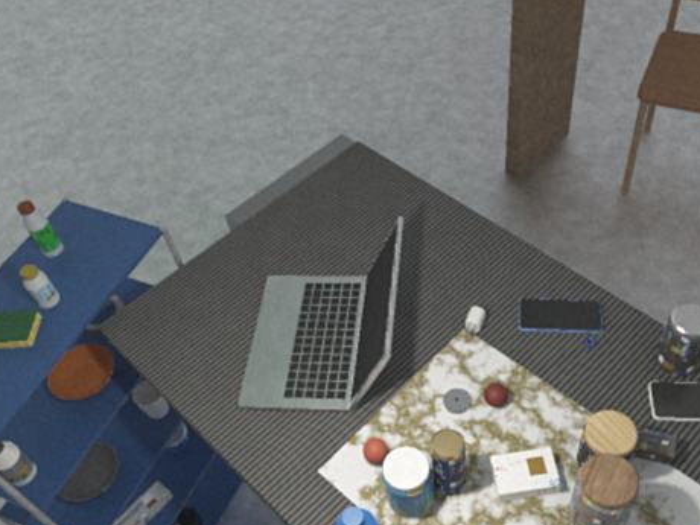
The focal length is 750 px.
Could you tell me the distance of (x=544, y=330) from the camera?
1355 millimetres

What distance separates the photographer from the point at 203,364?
4.638 feet

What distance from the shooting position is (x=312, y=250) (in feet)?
5.151

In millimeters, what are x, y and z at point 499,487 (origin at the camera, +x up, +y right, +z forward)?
(-352, 234, 1144)

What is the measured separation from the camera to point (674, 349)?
1.212 m

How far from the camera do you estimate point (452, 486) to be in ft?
3.756

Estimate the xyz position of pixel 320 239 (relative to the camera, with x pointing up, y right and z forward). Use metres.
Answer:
(0.047, -0.062, 1.587)

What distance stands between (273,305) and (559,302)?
21.62 inches

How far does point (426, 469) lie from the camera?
109.7 cm

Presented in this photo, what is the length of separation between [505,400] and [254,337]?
48.6 cm

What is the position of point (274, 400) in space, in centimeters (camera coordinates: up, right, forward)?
(-24.5, -13.3, 132.6)

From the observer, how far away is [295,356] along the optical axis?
1.381 m

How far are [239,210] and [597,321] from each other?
140.9 cm

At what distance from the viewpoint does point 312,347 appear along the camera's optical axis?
1.391 meters

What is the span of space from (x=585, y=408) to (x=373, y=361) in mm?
373

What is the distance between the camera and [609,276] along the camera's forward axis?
259.7 cm
